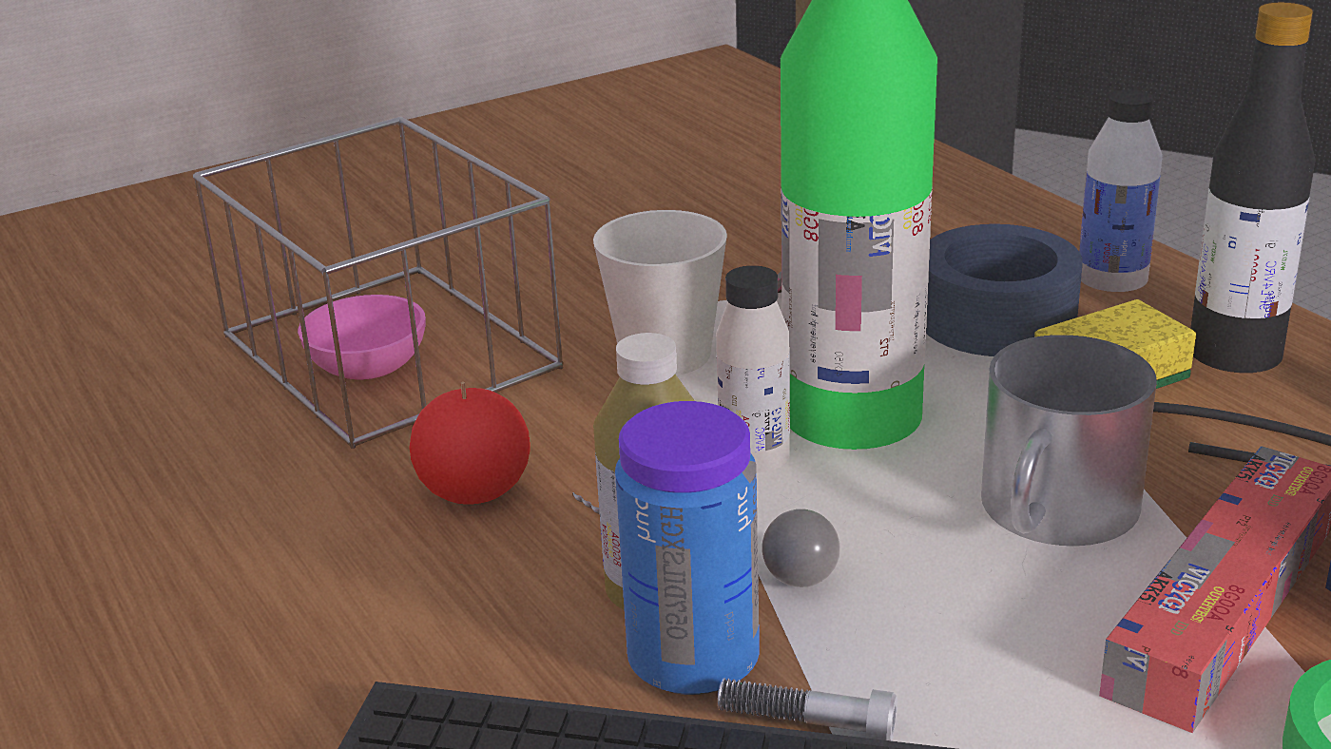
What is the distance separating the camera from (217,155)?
4.763 feet

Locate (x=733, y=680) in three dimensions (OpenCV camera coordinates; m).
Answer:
(0.033, 0.147, 0.791)

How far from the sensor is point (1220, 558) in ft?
2.720

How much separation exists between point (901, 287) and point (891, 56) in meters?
0.139

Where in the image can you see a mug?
[1067,451]

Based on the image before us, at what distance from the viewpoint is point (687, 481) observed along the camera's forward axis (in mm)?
745

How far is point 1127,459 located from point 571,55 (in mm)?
867

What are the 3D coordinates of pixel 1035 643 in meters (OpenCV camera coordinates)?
(0.188, 0.137, 0.834)

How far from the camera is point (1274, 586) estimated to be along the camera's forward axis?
0.829 m

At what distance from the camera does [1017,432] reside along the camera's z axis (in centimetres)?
88.8

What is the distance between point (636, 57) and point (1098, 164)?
62.6cm

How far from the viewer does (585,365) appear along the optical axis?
110.7 cm

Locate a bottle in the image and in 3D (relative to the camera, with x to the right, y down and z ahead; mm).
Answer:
(1257, 205), at (363, -104, 1006)

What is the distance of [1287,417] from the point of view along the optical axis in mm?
1013

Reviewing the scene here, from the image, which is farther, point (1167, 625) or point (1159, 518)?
point (1159, 518)

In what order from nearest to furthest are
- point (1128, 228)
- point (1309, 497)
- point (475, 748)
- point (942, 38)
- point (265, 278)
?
point (475, 748) < point (1309, 497) < point (265, 278) < point (1128, 228) < point (942, 38)

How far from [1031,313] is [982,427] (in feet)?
0.344

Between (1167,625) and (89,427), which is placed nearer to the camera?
(1167,625)

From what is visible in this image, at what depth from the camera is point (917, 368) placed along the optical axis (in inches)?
39.19
